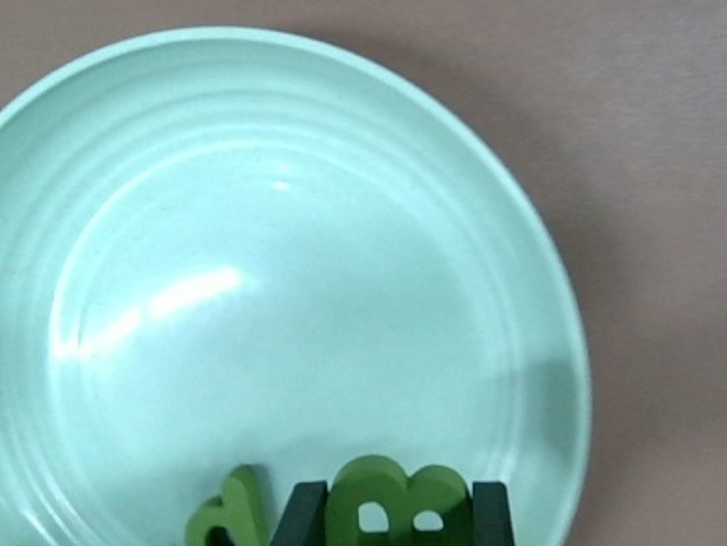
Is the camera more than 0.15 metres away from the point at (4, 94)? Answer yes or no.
Yes.
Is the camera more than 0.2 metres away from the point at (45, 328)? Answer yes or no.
Yes.
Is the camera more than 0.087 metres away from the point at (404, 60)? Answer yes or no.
Yes.
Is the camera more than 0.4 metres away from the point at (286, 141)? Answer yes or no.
No.
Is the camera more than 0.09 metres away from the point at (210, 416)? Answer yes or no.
Yes.
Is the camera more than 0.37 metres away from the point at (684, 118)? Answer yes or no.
No.
